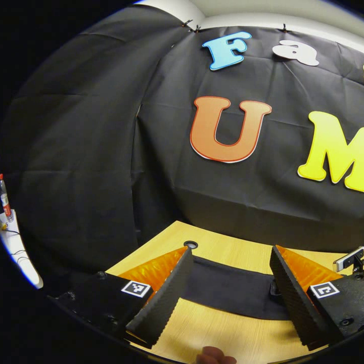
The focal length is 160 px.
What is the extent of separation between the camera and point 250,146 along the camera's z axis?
1.652 ft

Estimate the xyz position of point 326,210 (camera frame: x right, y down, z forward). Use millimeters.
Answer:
(488, 117, 388)

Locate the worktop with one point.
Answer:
(228, 334)

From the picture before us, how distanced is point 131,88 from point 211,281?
855 mm

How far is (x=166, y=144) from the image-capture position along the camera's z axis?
2.149ft

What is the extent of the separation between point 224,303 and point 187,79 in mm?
904

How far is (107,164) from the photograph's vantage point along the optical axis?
62.4 centimetres

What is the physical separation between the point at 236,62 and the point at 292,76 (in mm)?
249

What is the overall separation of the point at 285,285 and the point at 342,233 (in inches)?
24.43

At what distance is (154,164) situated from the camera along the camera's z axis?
2.305ft

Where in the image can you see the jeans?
(228, 291)

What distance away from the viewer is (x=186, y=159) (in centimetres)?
62.6

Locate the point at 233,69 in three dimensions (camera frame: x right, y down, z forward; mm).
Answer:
(161, -537, 503)

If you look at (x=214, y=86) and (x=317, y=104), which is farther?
(x=214, y=86)

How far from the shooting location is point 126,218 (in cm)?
74.7

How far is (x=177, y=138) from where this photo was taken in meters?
0.634

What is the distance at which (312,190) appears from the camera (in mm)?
406

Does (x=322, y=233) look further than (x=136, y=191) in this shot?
No
